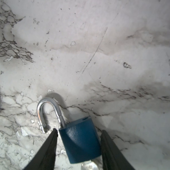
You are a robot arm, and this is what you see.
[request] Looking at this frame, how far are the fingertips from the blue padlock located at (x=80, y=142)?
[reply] I'd put it at 6 millimeters.
